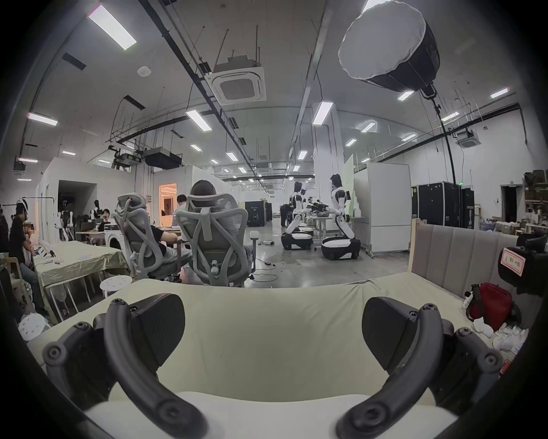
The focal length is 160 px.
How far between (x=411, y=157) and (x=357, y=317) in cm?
804.8

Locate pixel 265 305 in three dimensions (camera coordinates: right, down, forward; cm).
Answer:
(-4.4, 42.0, 73.1)

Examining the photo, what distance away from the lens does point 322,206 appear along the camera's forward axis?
268.0 centimetres

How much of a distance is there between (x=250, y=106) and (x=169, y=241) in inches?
233.21

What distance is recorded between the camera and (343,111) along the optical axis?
5271 mm

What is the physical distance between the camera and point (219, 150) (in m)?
6.87

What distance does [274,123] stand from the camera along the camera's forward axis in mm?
6063

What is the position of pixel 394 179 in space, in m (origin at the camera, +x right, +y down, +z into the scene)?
(2.283, -0.766, 2.472)

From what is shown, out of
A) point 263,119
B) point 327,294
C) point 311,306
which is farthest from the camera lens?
point 263,119

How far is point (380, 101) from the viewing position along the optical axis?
4004mm

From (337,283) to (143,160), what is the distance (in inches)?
321.03

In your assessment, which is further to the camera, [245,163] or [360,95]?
[245,163]

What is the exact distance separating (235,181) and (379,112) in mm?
7226

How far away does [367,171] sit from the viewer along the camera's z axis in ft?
8.49

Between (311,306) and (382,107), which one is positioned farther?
(382,107)

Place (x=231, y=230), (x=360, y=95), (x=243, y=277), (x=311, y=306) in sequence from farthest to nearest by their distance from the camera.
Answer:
(x=360, y=95) > (x=243, y=277) > (x=231, y=230) > (x=311, y=306)

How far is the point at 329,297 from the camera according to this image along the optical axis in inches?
29.69

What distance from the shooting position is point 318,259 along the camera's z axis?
2.78 metres

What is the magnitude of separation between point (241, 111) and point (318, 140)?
3.21 metres

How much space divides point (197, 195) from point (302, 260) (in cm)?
225.8

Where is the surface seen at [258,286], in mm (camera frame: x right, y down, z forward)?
(-193, 813, 1866)

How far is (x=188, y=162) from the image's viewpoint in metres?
6.71

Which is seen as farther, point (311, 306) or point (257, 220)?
point (257, 220)
